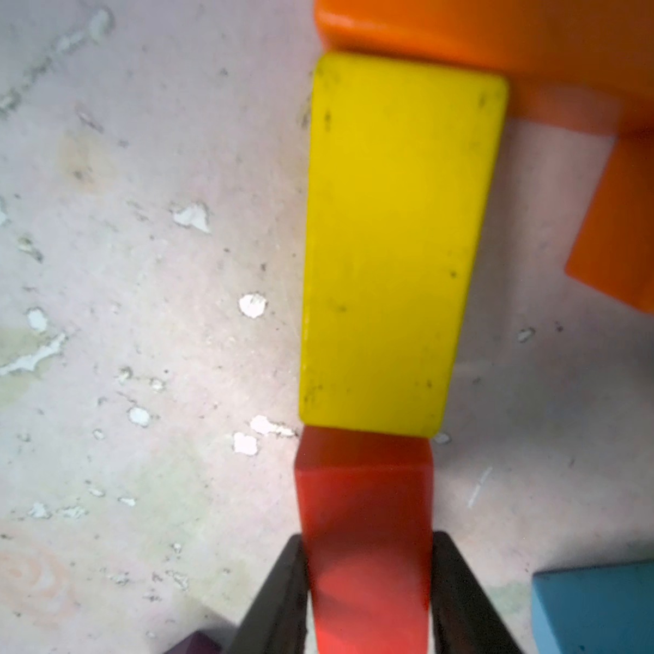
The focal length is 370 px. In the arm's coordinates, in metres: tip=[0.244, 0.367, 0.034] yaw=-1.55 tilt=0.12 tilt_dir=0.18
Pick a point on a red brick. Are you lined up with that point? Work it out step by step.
Red brick: at (364, 508)
Where the gripper would land: (359, 544)
Error right in the image ≈ 0.001 m
Error up in the image ≈ 0.020 m
Image right, in the arm's axes = (cos(yaw), sin(yaw)) = (cos(-1.55), sin(-1.55)) = (0.021, -1.000)
Image up, in the arm's axes = (-sin(yaw), cos(yaw)) = (1.000, 0.021)
Move = error right * image right + error up * image up = 0.001 * (0.021, -1.000) + 0.020 * (1.000, 0.021) = (0.020, -0.001) m
Target = tip + move = (0.244, 0.367) + (0.020, -0.001) = (0.264, 0.366) m
Distance to move = sqrt(0.020^2 + (-0.001)^2) = 0.02002 m
Lined up (within 0.02 m)? 0.02002 >= 0.02, so no
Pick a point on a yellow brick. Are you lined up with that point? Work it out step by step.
Yellow brick: at (398, 242)
Where the gripper would land: (359, 544)
Error right in the image ≈ 0.006 m
Error up in the image ≈ 0.072 m
Image right, in the arm's axes = (cos(yaw), sin(yaw)) = (cos(-1.55), sin(-1.55)) = (0.021, -1.000)
Image up, in the arm's axes = (-sin(yaw), cos(yaw)) = (1.000, 0.021)
Move = error right * image right + error up * image up = 0.006 * (0.021, -1.000) + 0.072 * (1.000, 0.021) = (0.072, -0.004) m
Target = tip + move = (0.244, 0.367) + (0.072, -0.004) = (0.316, 0.363) m
Distance to move = sqrt(0.072^2 + (-0.004)^2) = 0.072 m
Lined up (within 0.02 m)? 0.072 >= 0.02, so no
